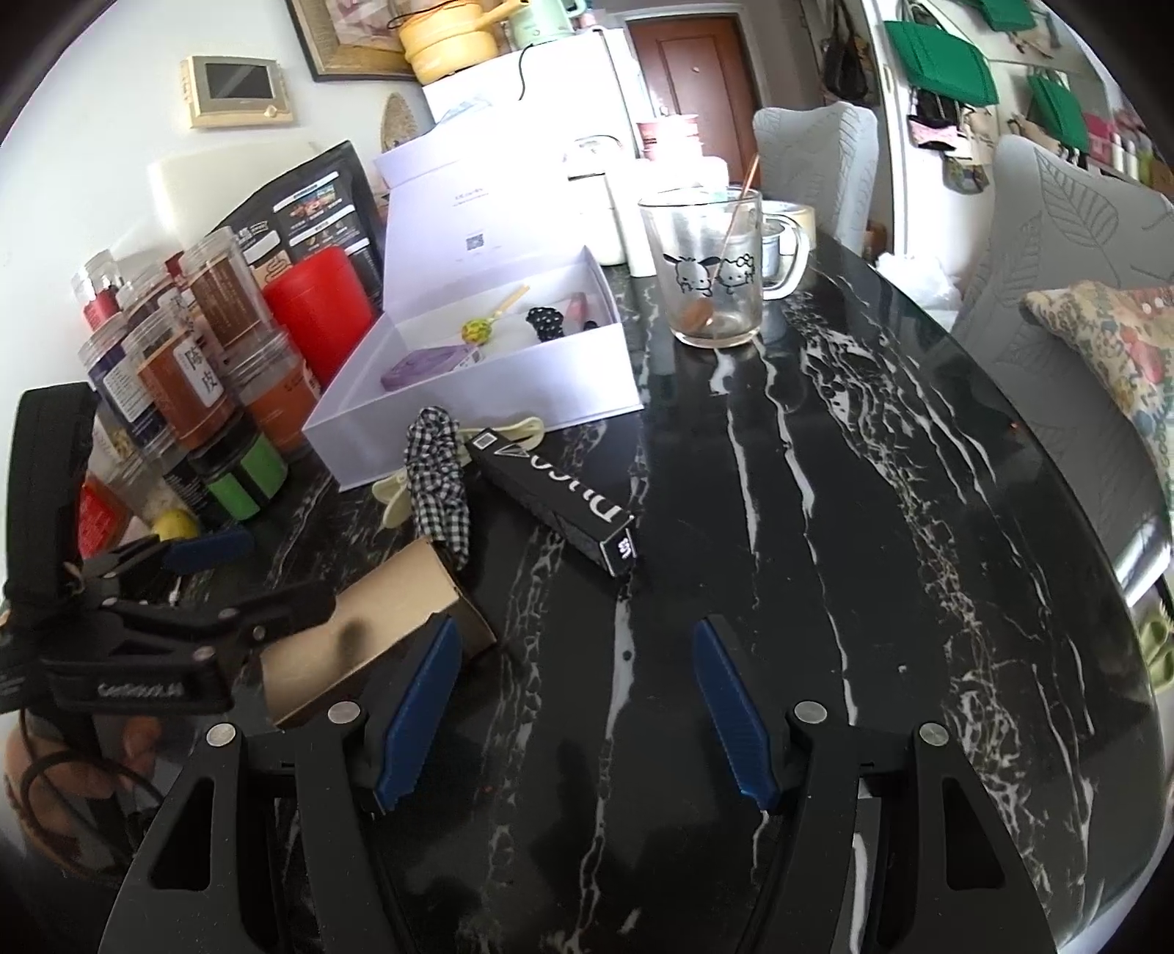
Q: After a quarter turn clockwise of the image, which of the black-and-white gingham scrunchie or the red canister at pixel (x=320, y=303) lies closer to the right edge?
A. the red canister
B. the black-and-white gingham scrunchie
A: A
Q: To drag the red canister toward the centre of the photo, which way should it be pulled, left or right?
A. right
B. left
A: A
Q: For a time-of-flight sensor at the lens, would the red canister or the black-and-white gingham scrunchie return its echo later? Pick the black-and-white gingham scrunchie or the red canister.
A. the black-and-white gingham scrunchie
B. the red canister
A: B
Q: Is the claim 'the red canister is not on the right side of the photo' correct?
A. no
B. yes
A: B
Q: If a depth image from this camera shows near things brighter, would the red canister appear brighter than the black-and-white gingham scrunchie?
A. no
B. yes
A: A
